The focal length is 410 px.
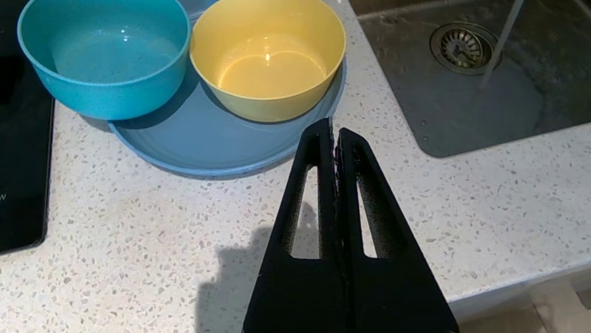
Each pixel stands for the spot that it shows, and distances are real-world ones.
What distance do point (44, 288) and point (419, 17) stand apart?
63.1cm

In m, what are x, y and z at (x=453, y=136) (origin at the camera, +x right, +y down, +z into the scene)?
(0.223, -0.043, 0.587)

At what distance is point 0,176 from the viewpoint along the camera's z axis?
30.7 cm

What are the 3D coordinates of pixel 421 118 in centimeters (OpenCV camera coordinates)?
(18.1, -6.9, 59.7)

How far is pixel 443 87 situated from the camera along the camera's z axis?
0.623 m

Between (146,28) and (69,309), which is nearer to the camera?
(69,309)

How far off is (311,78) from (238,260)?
16.1cm

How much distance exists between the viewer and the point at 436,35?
2.183 ft

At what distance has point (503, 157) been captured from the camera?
32.2 cm

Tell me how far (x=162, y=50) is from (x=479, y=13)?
56.7 centimetres

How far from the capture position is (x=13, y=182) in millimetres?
304

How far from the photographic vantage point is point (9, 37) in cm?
38.0

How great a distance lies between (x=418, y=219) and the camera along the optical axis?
29.7cm

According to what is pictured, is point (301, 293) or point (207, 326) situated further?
point (207, 326)

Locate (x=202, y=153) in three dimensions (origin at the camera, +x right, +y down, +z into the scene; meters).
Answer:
(-0.071, -0.010, 0.316)

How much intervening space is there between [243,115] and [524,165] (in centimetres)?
21.9

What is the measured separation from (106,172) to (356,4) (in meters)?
0.485

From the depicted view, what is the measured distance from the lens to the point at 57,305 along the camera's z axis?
26.4 centimetres

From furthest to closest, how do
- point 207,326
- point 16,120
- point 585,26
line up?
point 585,26, point 16,120, point 207,326

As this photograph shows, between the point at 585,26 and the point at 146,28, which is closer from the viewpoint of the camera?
the point at 146,28

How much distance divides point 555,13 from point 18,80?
780 millimetres

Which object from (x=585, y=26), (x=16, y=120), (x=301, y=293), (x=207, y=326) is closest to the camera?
(x=301, y=293)

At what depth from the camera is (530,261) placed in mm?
283
